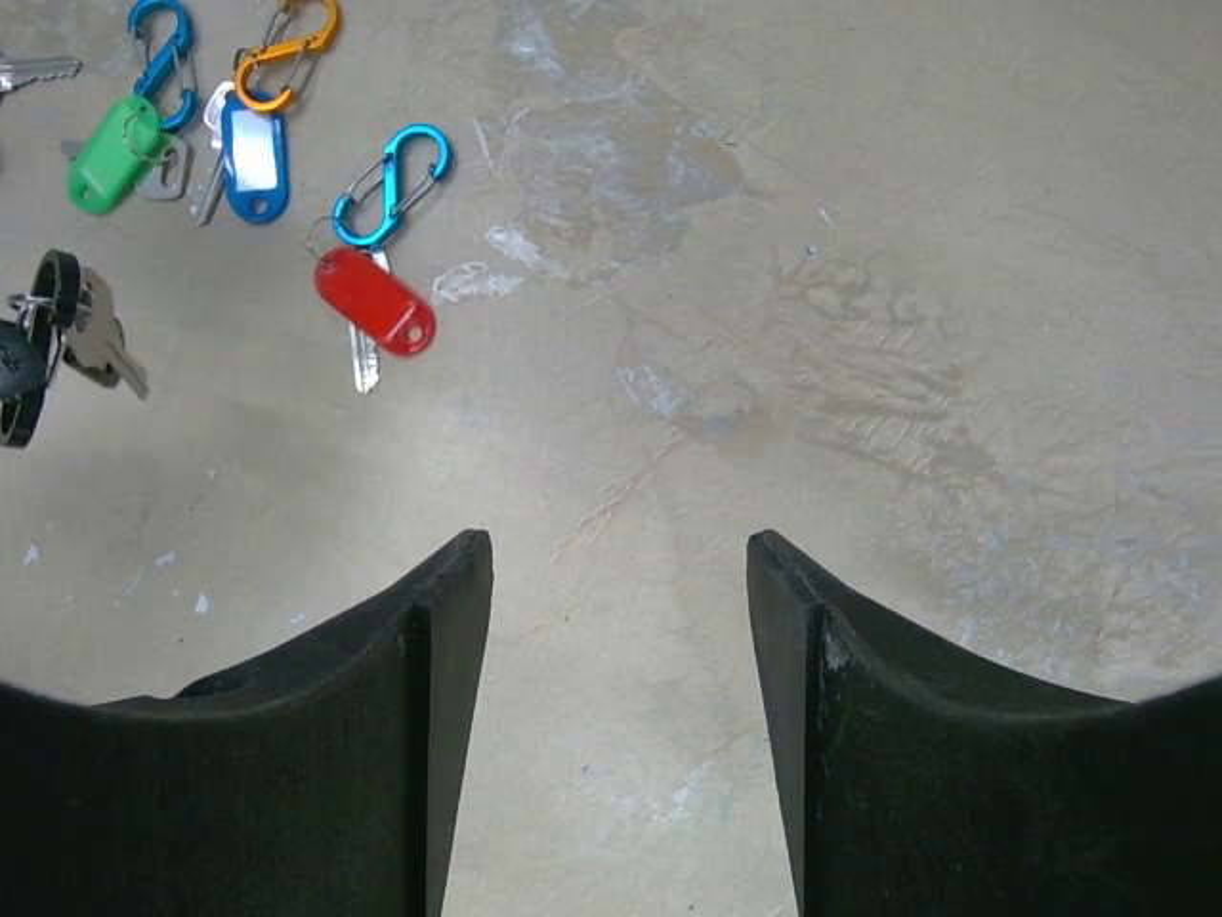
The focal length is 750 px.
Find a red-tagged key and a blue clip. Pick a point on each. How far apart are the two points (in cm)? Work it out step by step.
Red-tagged key: at (367, 295), depth ≈ 26.6 cm
Blue clip: at (396, 205), depth ≈ 26.5 cm
Difference across the image ≈ 3.3 cm
Depth difference = 26.6 − 26.5 = 0.1 cm
Straight-line distance = √(difference across the image² + depth difference²) = √(3.3² + 0.1²) = 3.3 cm
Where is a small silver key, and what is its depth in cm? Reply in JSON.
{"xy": [96, 344], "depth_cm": 19.3}
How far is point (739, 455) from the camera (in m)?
0.256
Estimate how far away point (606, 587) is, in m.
0.259
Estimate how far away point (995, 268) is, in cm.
24.9
